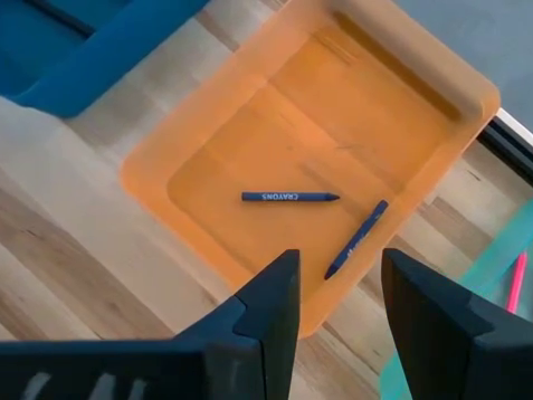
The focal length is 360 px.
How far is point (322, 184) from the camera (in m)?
0.34
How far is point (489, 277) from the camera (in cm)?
29.1
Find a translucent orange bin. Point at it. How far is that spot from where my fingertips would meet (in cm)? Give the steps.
Where the fingertips would meet: at (346, 263), depth ~ 10.9 cm
Translucent orange bin: at (315, 156), depth ~ 34.2 cm
Ahead = object depth - fingertip depth = 34.2 - 10.9 = 23.3 cm
Right of the fingertips ~ -0.7 cm
Down from the fingertips ~ -6.0 cm
Straight-line distance = sqrt(ahead**2 + right**2 + down**2) = sqrt(23.3**2 + (-0.7)**2 + (-6.0)**2) = 24.1 cm
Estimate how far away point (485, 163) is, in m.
0.35
